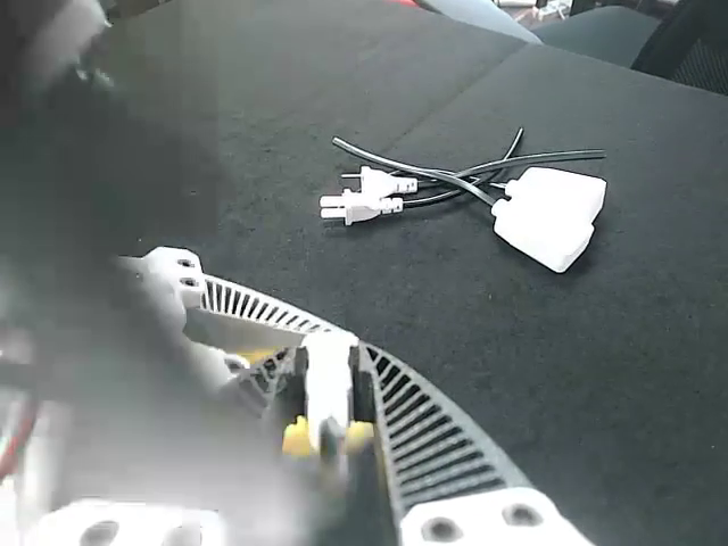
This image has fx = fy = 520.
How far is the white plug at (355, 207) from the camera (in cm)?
31.7
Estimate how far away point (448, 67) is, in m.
0.394
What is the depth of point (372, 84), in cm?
39.3
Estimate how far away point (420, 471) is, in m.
0.084
